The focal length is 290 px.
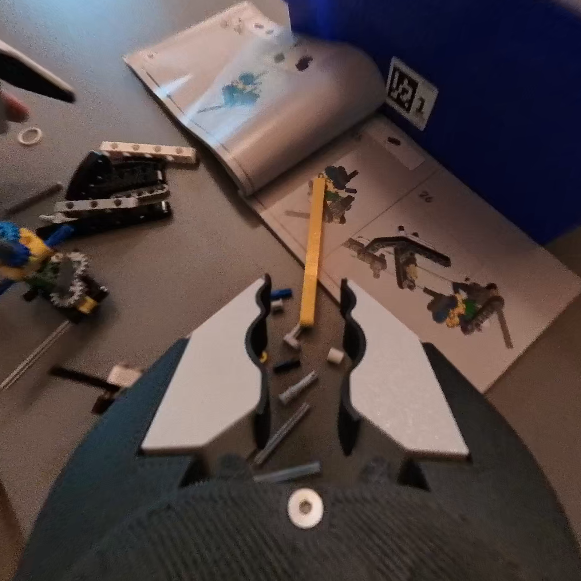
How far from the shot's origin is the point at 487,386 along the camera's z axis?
0.155 m

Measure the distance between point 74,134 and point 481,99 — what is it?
0.284 metres

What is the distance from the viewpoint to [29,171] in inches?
9.20

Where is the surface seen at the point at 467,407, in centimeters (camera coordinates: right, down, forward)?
(4.3, 2.9, 6.7)

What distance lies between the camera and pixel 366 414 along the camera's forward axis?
67 millimetres

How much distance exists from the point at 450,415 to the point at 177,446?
62 mm

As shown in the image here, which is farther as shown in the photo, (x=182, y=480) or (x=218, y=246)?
(x=218, y=246)

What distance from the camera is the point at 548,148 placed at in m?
0.146

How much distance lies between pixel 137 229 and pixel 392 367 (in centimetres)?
19.6

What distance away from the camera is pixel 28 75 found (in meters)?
0.161

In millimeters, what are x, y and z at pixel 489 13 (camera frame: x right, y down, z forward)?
(90, -123, 134)

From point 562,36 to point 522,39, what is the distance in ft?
0.053

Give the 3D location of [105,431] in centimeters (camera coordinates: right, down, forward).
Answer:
(-4.1, 3.2, 6.7)

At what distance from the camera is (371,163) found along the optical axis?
0.702ft

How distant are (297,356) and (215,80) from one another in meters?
0.228

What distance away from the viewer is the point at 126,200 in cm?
21.0

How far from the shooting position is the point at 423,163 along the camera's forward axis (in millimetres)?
212

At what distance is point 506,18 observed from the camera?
129 mm

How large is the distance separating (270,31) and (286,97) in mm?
113
